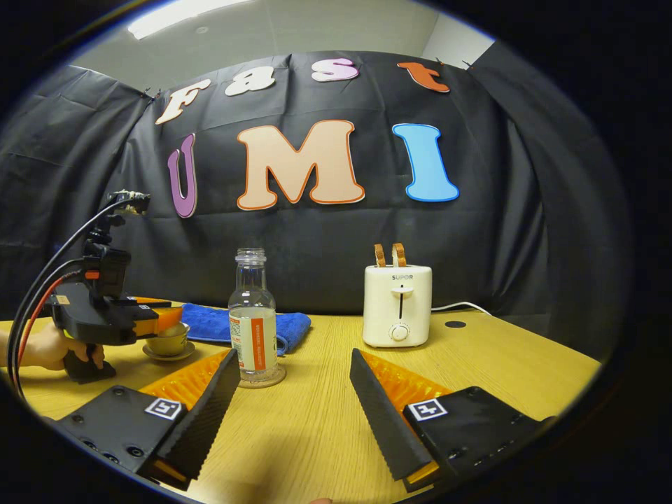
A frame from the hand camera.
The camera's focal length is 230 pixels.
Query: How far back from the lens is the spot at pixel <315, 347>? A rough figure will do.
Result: 0.40 meters, roughly.
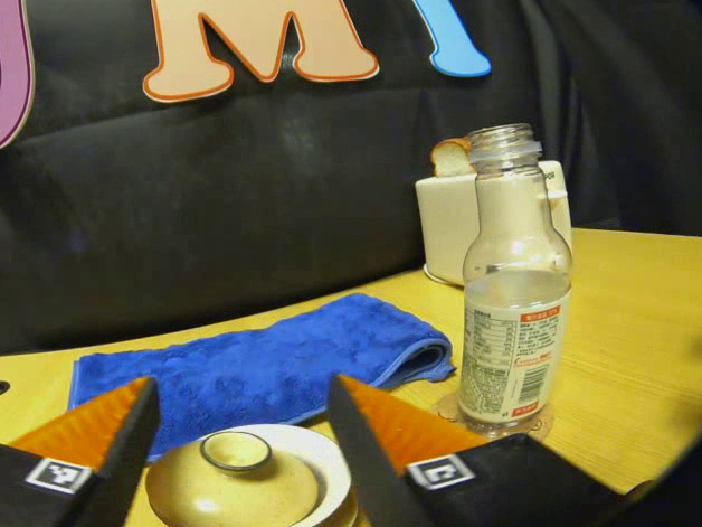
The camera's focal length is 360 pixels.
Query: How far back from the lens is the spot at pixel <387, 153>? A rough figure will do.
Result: 0.52 meters, roughly.
